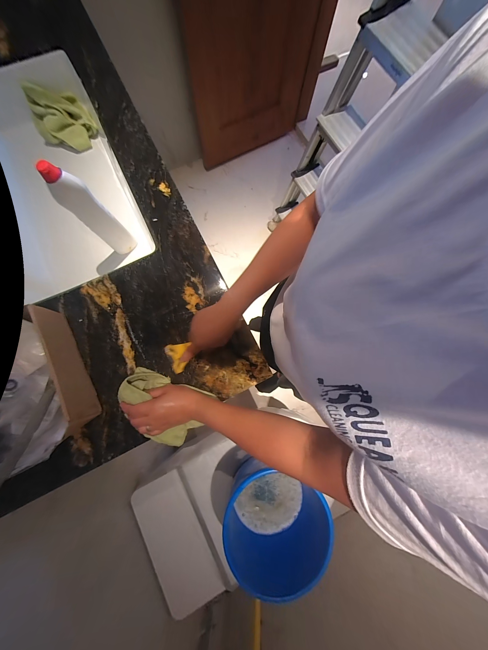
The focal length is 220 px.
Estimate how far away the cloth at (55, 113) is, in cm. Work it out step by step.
Endpoints: (21, 84), (91, 148)
Physical size ~ 30.5 cm
Apparent size = sqrt((91 - 21)**2 + (148 - 84)**2) = 95 px
Distance from the camera = focal length * physical size / apparent size = 220 * 30.5 / 95 = 70.6 cm
